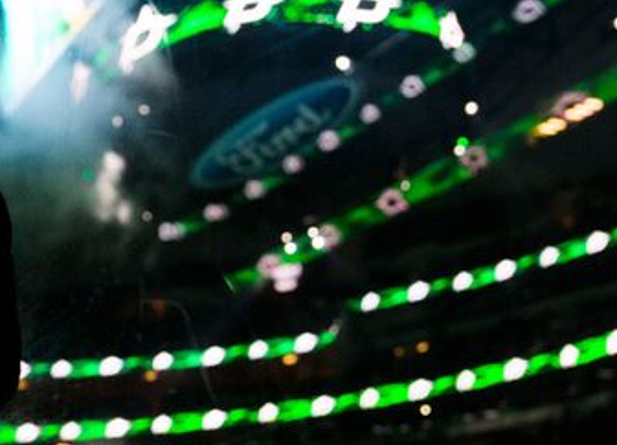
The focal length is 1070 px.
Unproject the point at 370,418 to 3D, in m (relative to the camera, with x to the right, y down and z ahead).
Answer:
(1.17, 3.82, 21.37)

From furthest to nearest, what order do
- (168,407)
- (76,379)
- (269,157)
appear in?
(269,157)
(168,407)
(76,379)

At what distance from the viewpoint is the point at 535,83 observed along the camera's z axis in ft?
53.2

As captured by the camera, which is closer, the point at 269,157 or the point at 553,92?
the point at 269,157

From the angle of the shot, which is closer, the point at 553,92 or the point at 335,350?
the point at 553,92

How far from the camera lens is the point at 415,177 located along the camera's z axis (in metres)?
19.0

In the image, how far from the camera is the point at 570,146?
19707mm

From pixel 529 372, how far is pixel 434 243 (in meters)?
3.17

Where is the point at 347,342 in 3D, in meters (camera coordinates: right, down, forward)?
(0.77, 2.44, 22.08)

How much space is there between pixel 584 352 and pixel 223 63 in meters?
17.8

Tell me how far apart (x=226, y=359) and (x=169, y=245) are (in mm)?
640

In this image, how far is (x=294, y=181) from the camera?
15.5m

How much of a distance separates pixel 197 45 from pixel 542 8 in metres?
12.4

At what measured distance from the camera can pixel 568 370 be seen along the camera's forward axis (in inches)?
823

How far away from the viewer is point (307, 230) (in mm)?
18905

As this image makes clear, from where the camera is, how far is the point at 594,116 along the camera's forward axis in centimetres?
1906

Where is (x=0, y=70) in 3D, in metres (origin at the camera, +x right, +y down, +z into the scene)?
(-0.73, -0.36, 2.47)

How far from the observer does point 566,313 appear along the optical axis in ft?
69.2

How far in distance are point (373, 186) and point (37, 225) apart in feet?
55.3

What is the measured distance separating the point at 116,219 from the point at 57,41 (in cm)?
50

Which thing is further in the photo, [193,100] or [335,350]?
[335,350]

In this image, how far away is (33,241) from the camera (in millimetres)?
2439

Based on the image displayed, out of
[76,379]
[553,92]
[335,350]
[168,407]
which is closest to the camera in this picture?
[76,379]
